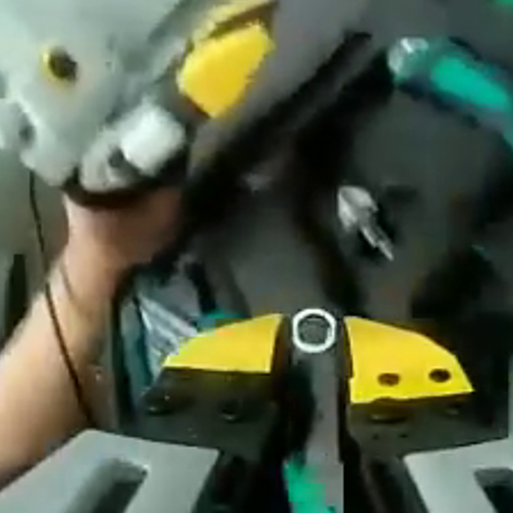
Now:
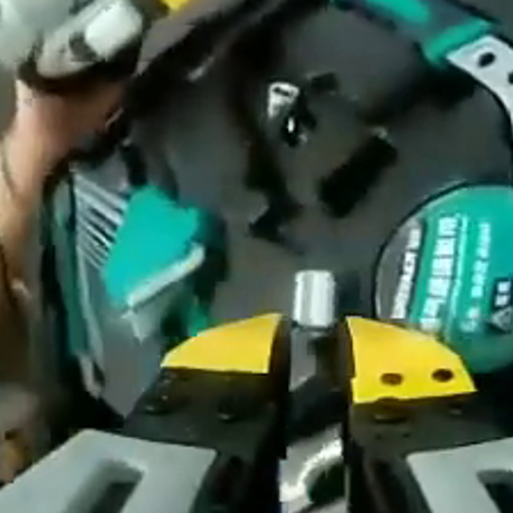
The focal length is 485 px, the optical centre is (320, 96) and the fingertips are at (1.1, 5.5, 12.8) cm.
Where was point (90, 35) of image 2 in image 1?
[129, 151]
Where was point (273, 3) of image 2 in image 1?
[330, 93]
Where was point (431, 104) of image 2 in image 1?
out of view
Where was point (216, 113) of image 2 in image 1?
[283, 226]
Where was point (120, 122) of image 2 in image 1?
[179, 236]
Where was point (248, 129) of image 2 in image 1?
[321, 244]
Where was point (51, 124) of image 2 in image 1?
[106, 239]
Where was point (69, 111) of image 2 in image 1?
[123, 225]
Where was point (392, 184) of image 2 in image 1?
[493, 304]
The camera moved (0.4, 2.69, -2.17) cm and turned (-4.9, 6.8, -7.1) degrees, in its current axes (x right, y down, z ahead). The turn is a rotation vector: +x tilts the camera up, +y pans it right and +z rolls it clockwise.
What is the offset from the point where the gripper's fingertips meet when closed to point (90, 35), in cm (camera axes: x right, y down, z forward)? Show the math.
In image 1: (129, 151)
Lens distortion: too large to triangulate
Depth ≈ 25.1 cm
Right of the camera ≈ -13.0 cm
Down from the camera ≈ -3.4 cm
From the fingertips = (right, down, depth) − fingertips = (-13.0, -3.4, 25.1) − (1.1, 5.5, 12.8) = (-14.1, -8.9, 12.3) cm
If I closed now, would that point be between the fingertips? no
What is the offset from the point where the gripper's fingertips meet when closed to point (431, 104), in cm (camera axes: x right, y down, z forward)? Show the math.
In image 1: out of view, so can't triangulate
Depth ≈ 16.6 cm
Right of the camera = (x − centre x) × depth ÷ focal length = (431 − 320) × 16.6 ÷ 485 = 3.8 cm
Down from the camera = (y − centre y) × depth ÷ focal length = (104 − 96) × 16.6 ÷ 485 = 0.3 cm
From the fingertips = (right, down, depth) − fingertips = (3.8, 0.3, 16.6) − (1.1, 5.5, 12.8) = (2.7, -5.2, 3.8) cm
If I closed now, would that point be between the fingertips? no
